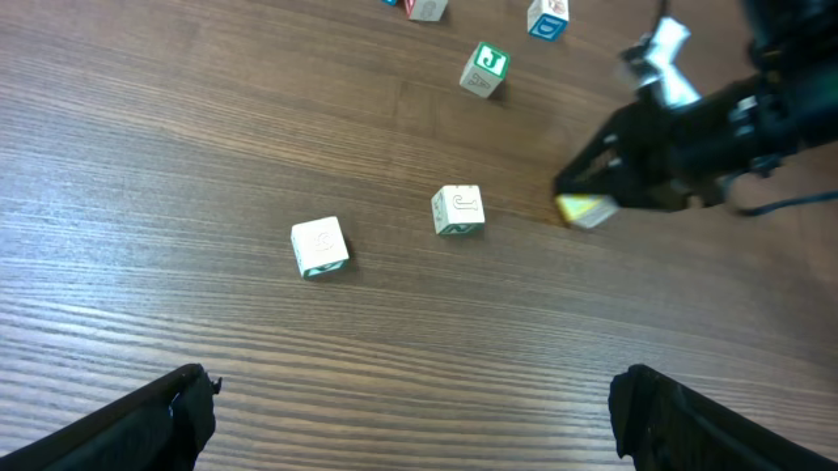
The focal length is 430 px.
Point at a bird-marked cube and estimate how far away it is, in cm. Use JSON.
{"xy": [485, 73], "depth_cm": 36.6}
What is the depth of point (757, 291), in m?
0.432
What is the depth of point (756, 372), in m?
0.399
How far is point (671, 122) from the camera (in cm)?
28.3
